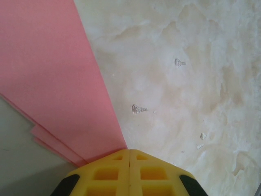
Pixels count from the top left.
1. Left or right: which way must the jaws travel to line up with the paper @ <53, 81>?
My answer: left.
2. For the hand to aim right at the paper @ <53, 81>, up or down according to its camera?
The answer is up.
